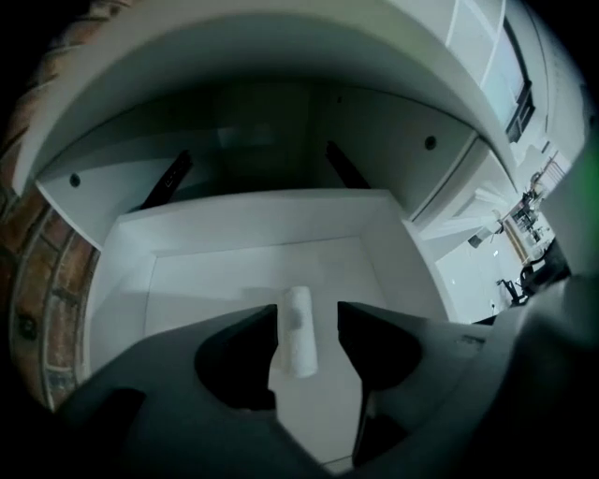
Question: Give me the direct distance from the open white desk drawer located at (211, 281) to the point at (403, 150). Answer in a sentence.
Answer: The vector from the open white desk drawer located at (211, 281) to the point at (403, 150) has a length of 27.1 centimeters.

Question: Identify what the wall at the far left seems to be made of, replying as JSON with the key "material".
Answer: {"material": "brick"}

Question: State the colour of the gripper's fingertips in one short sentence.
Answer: The gripper's fingertips are black.

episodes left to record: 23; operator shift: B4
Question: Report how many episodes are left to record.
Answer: 23 episodes

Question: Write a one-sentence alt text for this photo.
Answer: A wide-angle view from a gripper shows its dark fingers on either side of a pale cylindrical object over an open white drawer.

